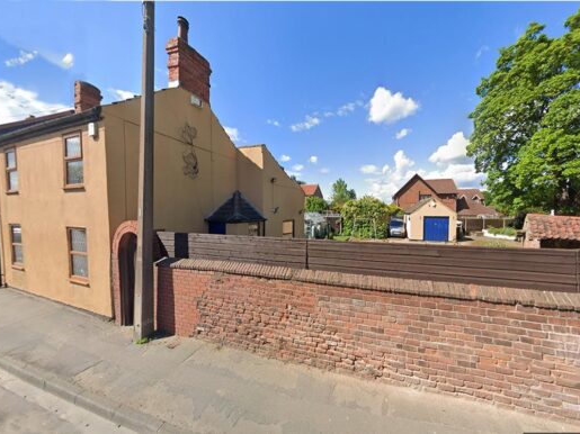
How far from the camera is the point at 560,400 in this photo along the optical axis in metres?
3.26

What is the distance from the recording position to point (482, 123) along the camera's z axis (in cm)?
1462

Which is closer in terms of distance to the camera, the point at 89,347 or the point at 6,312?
the point at 89,347

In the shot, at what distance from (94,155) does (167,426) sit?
590 cm

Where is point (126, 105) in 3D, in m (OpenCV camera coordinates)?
(-4.09, -2.80, 6.33)

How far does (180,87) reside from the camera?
7.92 meters

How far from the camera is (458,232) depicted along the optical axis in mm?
28030

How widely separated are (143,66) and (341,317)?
622cm

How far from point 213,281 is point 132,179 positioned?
146 inches

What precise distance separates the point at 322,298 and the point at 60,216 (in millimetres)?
7430

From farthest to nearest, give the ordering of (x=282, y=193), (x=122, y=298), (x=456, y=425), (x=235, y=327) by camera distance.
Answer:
(x=282, y=193), (x=122, y=298), (x=235, y=327), (x=456, y=425)

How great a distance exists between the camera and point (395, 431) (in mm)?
3135

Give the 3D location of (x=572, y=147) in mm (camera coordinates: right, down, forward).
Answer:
(12350, -3028, 11329)

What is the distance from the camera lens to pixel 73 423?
3408 mm

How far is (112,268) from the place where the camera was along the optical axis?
241 inches

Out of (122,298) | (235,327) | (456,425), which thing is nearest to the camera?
(456,425)

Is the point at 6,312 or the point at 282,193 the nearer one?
the point at 6,312

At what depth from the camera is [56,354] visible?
4.87 metres

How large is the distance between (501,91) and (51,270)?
21.1 m

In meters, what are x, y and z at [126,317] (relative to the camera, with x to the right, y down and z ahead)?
(-3.92, 2.42, 6.07)

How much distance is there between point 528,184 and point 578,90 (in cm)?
428

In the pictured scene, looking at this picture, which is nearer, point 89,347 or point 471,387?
point 471,387

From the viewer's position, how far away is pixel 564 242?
5.59 metres
